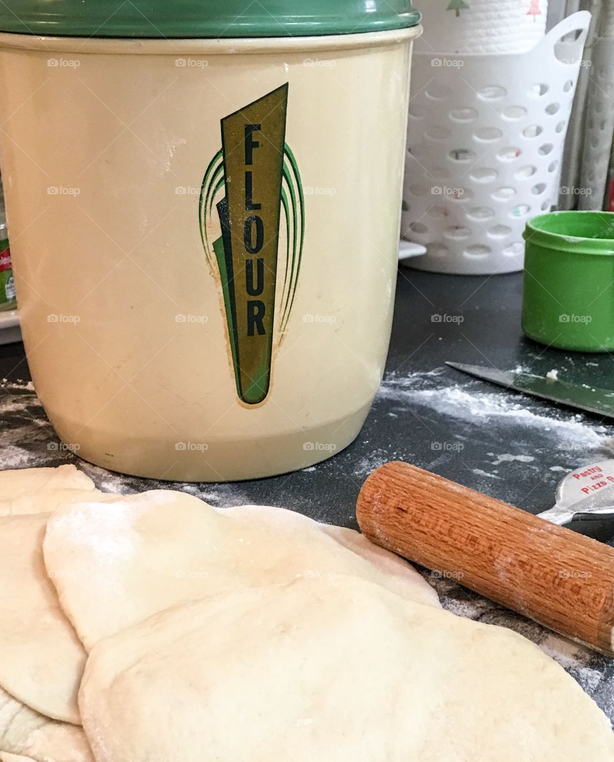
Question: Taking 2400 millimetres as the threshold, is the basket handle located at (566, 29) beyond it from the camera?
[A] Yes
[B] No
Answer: [B]

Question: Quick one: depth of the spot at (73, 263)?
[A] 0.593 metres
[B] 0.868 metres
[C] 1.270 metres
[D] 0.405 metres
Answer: [B]

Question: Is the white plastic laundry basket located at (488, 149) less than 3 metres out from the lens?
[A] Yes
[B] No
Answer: [A]

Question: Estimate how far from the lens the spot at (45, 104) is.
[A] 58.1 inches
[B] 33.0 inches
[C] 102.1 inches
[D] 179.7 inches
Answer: [B]

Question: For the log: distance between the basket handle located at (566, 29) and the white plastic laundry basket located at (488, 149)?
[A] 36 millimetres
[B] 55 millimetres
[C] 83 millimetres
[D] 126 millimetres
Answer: [D]

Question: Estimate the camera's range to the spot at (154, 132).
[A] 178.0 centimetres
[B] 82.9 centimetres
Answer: [B]

